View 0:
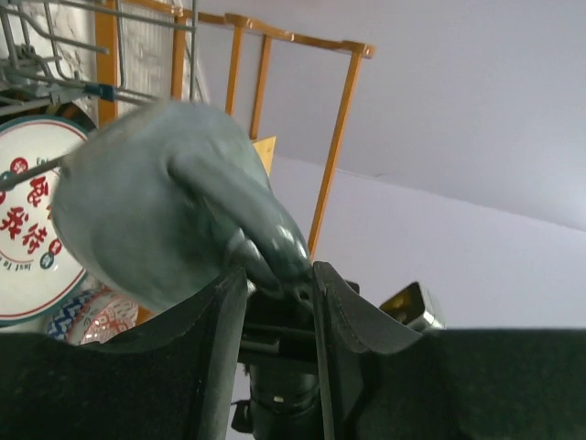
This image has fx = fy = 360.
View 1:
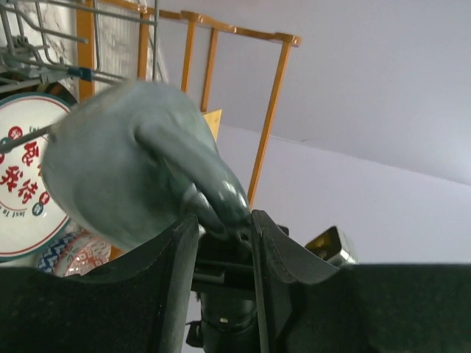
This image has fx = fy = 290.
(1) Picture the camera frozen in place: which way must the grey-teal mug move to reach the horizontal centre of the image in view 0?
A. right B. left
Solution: A. right
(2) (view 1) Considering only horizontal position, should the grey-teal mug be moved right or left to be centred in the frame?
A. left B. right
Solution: B. right
